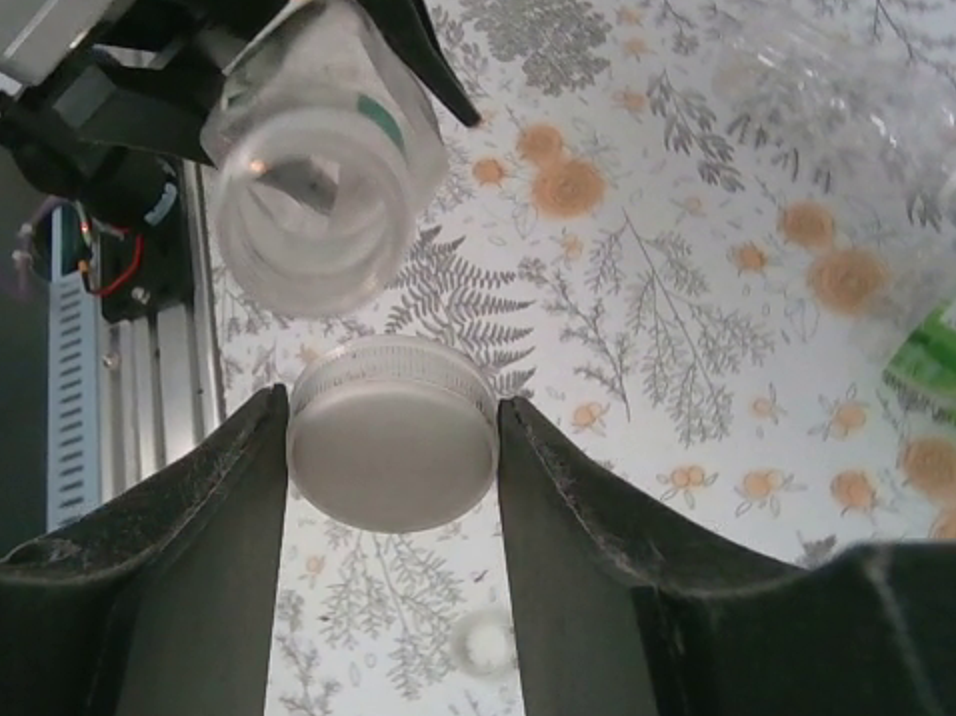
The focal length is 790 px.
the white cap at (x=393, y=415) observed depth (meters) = 0.133
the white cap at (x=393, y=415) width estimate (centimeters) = 3.6
